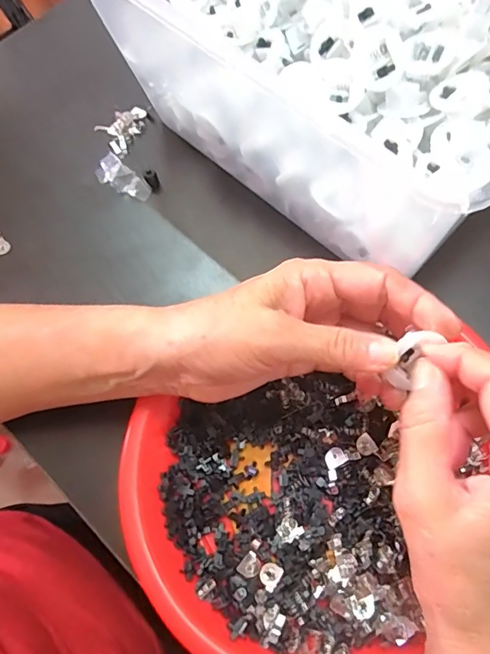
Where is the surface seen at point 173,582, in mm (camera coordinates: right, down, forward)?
(-36, 138, 258)

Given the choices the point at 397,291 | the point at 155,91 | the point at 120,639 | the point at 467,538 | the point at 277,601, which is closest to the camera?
the point at 467,538

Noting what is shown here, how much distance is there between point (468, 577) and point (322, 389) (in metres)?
0.136

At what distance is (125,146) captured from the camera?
40.1 centimetres

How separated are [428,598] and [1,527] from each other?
352mm

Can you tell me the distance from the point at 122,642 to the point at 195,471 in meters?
0.169

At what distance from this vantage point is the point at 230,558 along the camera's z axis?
269 millimetres

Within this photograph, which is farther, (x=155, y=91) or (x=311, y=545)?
(x=155, y=91)

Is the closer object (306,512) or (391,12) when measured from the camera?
(306,512)

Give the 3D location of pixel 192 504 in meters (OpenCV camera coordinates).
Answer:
(-0.027, 0.103, 0.277)

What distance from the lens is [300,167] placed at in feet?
1.007

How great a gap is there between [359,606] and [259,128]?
0.288 meters

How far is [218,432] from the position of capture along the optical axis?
29.4cm

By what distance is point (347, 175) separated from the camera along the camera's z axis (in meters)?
0.292

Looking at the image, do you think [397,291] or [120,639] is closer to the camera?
[397,291]

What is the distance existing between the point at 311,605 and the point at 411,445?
12.1 cm

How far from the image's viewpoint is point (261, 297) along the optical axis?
23.0cm

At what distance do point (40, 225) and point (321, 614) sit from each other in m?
0.323

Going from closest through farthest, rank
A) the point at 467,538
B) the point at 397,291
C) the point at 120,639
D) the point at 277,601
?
the point at 467,538, the point at 397,291, the point at 277,601, the point at 120,639

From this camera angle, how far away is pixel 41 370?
27.0 centimetres

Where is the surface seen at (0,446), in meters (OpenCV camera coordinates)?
(-0.427, 0.220, 0.910)

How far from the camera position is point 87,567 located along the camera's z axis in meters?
0.401

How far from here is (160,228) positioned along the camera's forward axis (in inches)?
14.50
